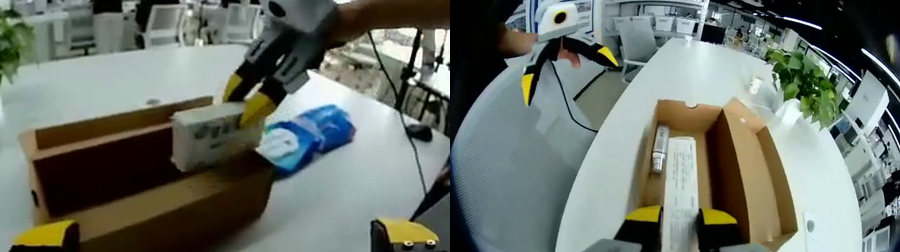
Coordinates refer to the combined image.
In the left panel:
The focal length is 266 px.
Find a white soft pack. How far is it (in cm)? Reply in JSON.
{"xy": [215, 137], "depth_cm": 29.4}
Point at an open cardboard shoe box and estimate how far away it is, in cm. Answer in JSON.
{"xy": [156, 197], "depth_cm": 37.2}
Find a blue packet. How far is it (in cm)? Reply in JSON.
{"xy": [313, 134], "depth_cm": 51.3}
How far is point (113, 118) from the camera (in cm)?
48.2
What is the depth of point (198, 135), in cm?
27.7
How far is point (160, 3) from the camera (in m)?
2.662
